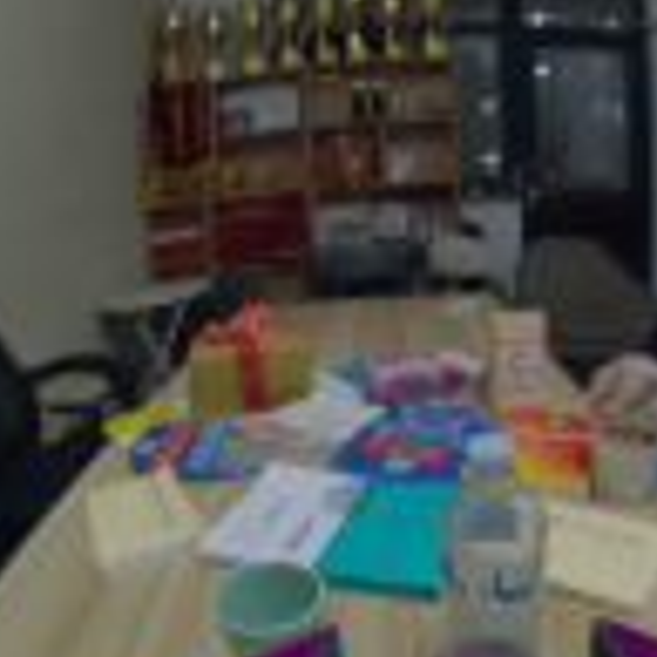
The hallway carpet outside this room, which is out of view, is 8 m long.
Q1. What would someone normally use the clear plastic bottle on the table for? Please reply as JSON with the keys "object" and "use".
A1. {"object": "clear plastic bottle", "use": "holding a drink such as water"}

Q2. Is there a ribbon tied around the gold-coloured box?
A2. Yes, the gold-coloured box has a red ribbon tied around it.

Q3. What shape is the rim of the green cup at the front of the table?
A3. The rim of the green cup is round.

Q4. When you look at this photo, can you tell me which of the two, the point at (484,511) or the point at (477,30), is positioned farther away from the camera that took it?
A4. the point at (477,30)

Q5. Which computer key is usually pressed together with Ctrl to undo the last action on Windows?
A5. The Z key

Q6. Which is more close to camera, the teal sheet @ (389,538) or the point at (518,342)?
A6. the teal sheet @ (389,538)

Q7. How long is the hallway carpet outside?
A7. 8 m

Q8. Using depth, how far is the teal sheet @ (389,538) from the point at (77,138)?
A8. about 278cm

